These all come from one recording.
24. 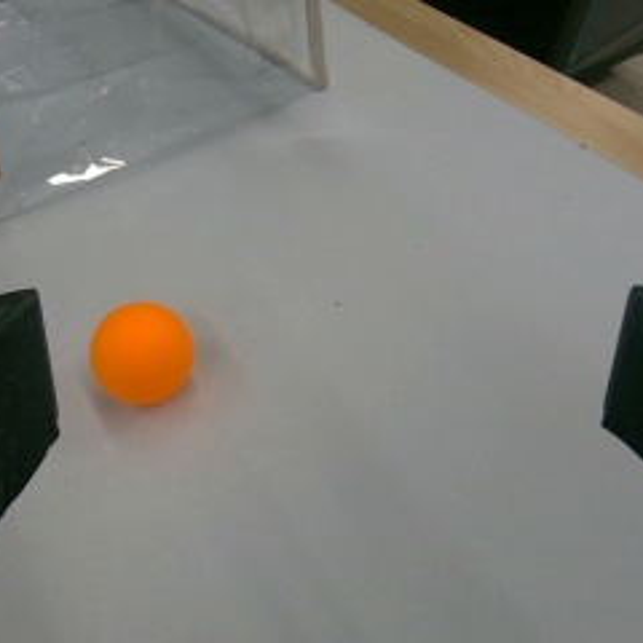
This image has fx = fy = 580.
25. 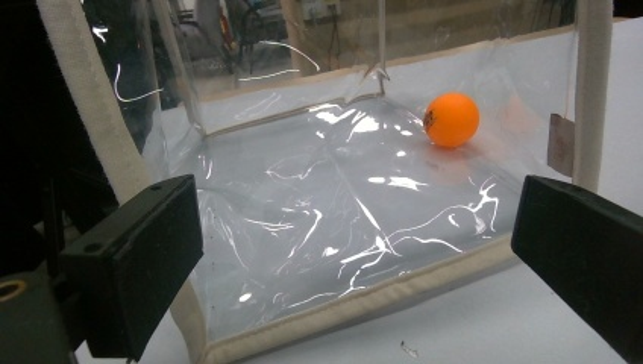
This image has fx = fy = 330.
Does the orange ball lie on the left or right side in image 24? Left.
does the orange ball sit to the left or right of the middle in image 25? Right.
